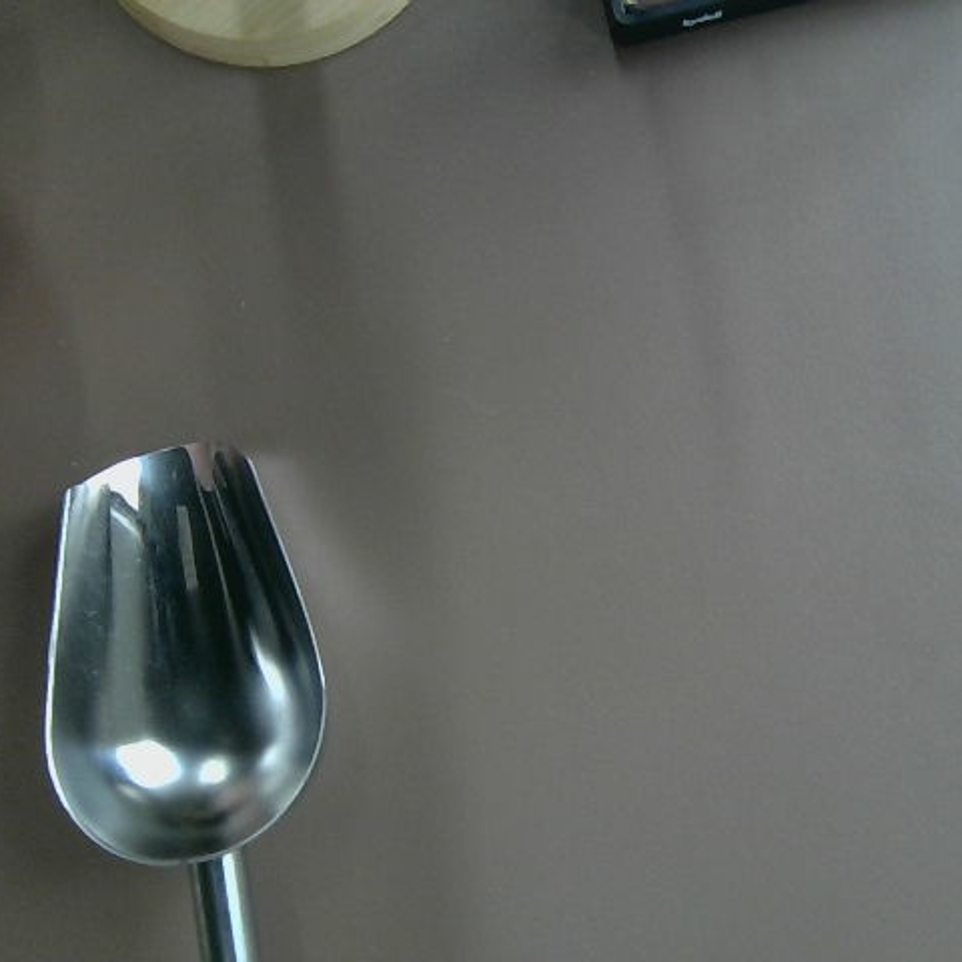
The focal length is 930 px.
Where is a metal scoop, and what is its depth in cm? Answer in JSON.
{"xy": [183, 662], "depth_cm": 33.0}
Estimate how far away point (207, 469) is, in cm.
34.3
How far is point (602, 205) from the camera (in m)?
0.359
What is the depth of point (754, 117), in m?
0.360
